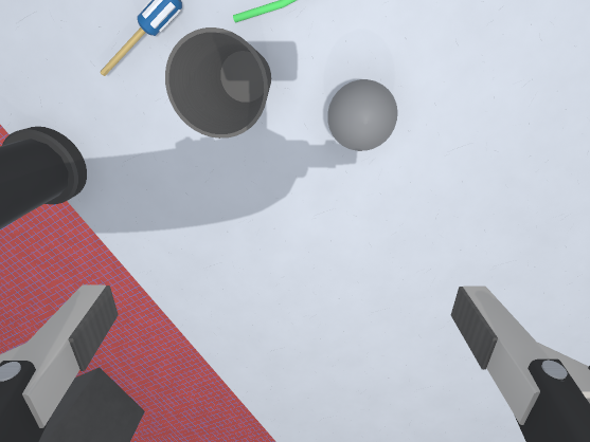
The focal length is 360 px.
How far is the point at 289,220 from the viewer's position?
43.6 centimetres

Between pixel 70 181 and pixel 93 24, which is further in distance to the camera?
pixel 70 181

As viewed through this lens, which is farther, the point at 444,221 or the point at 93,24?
the point at 444,221

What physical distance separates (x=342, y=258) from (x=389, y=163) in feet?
0.438

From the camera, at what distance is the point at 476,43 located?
0.341 m

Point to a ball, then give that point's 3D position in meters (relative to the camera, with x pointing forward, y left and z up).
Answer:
(362, 114), at (0.313, -0.060, 0.094)

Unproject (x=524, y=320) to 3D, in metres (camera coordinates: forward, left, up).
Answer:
(0.475, -0.307, -0.134)

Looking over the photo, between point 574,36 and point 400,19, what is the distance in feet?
0.534

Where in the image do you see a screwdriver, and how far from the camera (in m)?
(150, 21), 0.333 m

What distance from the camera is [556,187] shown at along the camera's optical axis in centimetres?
39.5

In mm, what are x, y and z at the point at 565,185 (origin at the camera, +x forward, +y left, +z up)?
(393, -299, 39)

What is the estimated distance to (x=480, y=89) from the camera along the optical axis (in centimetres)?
35.7

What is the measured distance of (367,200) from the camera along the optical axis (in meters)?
0.417

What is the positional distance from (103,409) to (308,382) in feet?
5.706

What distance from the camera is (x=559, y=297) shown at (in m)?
0.455

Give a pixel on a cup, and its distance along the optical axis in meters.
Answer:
[217,83], 0.359 meters

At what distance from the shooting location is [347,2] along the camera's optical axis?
1.094ft

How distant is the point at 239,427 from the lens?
2016 mm

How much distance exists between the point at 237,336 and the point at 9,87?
1.357 ft
